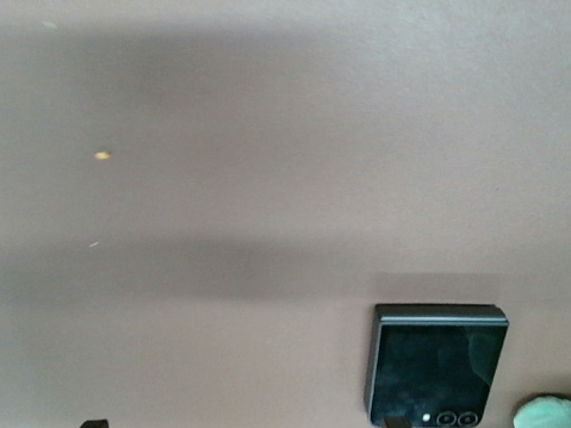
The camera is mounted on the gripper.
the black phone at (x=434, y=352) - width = 0.074 metres.
